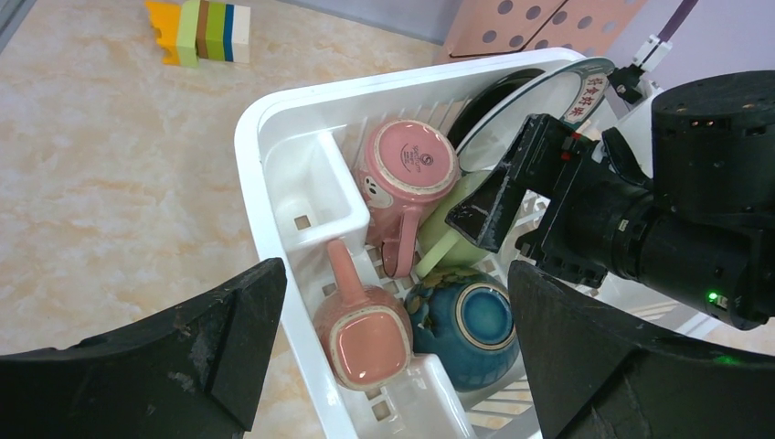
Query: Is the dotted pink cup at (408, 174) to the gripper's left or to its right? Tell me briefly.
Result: Right, judging by the image.
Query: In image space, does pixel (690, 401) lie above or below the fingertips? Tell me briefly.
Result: Pixel (690, 401) appears below the fingertips in the image.
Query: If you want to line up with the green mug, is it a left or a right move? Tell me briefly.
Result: Right, that's it.
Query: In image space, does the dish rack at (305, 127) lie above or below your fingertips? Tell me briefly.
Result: The dish rack at (305, 127) appears above the fingertips in the photo.
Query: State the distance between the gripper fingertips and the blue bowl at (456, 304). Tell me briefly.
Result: roughly 21.6 centimeters
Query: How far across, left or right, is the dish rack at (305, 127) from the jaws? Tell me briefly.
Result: Around 7.5 centimeters to the left.
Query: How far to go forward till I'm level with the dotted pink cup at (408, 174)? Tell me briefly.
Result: Looks like 16.3 centimeters.
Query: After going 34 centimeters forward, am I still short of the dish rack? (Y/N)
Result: N.
